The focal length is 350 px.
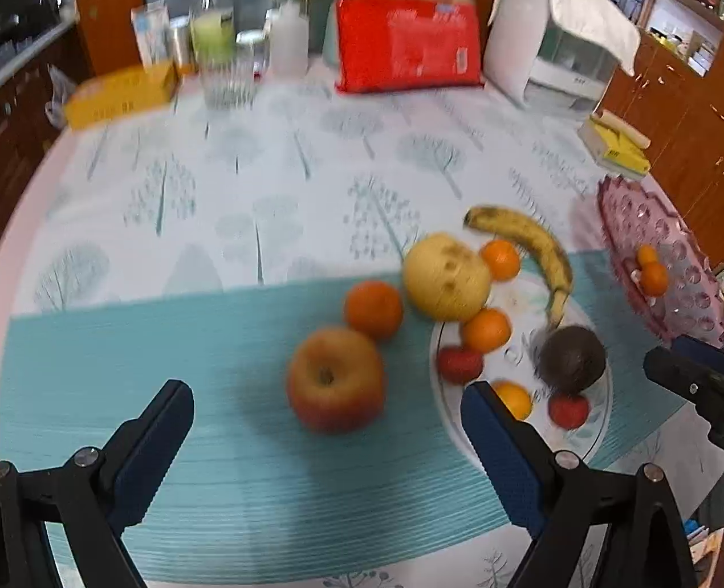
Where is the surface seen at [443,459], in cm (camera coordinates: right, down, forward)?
(6.2, 12.0, 23.2)

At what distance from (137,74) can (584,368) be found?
688mm

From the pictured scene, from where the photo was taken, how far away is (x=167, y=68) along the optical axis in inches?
15.97

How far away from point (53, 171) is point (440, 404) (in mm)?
559

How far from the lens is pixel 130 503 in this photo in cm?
5.9

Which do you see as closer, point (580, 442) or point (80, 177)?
point (580, 442)

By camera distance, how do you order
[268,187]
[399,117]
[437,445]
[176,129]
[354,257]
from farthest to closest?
1. [399,117]
2. [176,129]
3. [268,187]
4. [354,257]
5. [437,445]

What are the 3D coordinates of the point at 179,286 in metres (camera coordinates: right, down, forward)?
(-0.155, -0.006, 0.271)

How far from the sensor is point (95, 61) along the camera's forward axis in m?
0.430

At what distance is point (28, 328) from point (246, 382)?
23.6cm

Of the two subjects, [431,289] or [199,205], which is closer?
[431,289]

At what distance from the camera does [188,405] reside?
3.95 inches

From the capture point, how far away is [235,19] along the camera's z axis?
1.407 ft

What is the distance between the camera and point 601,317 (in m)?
0.323

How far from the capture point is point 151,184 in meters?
0.330

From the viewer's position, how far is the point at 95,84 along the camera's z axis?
37.9cm

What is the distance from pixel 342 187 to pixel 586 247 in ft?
1.024

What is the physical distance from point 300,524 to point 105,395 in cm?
17.8

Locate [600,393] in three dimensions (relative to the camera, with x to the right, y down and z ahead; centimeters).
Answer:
(23.6, 9.6, 27.6)

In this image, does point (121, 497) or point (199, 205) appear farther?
point (199, 205)

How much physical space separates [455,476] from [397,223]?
23.5 cm

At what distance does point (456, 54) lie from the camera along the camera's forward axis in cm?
48.0

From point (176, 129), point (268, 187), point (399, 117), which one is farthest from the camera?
point (399, 117)
